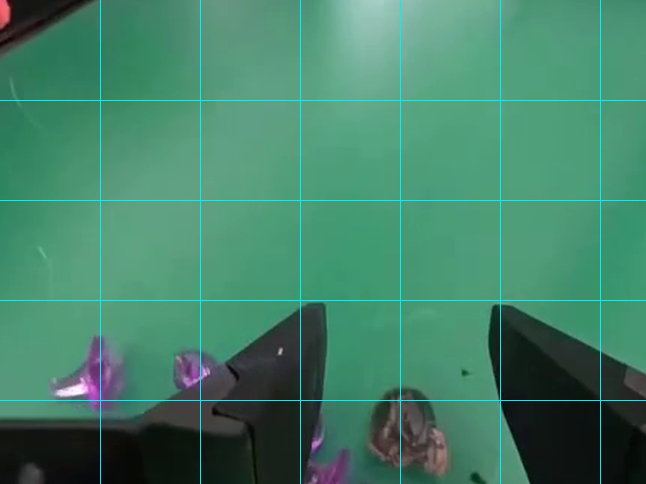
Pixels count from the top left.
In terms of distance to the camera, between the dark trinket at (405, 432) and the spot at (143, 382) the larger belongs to the spot at (143, 382).
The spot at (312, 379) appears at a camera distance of 9.0 cm.
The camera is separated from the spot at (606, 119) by 21.4 cm.
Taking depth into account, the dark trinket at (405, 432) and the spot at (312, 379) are 6.2 cm apart.
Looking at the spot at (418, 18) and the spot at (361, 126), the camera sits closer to the spot at (361, 126).
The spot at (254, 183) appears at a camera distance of 21.3 cm.
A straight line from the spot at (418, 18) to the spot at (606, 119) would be 12.1 cm long.
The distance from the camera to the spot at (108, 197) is 21.6 cm.
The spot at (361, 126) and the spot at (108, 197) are 11.6 cm apart.
